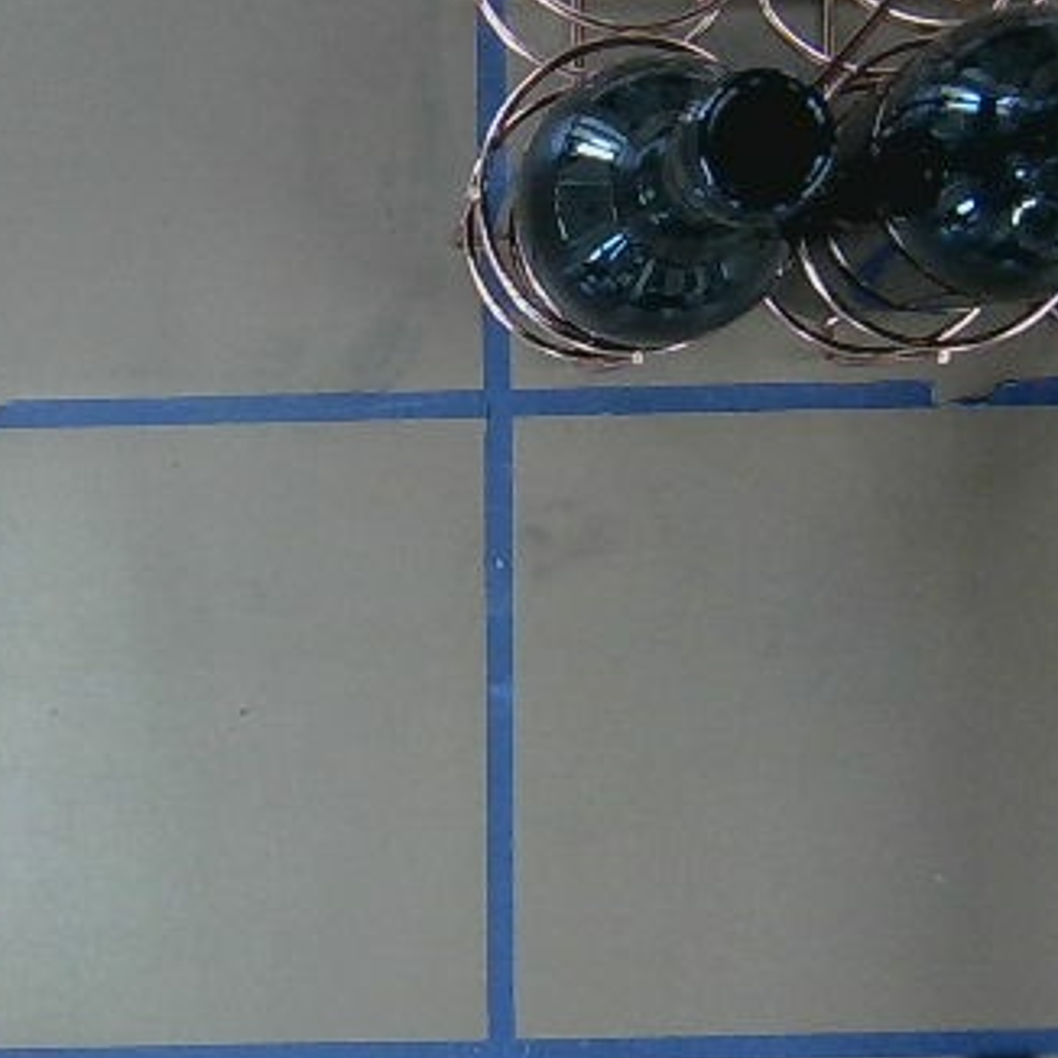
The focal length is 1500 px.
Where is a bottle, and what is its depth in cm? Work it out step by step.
Position in the image: (611, 180)
Edges: (541, 126), (785, 255)
Size in pixels = √((785 − 541)² + (255 − 126)²) = 276 px
Real size ≈ 6.7 cm
Distance from the camera = focal length × real size ÷ size in pixels = 1500 × 6.7 ÷ 276 = 36.4 cm
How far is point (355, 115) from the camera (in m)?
0.522
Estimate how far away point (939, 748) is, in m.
0.540
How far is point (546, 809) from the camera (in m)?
0.543
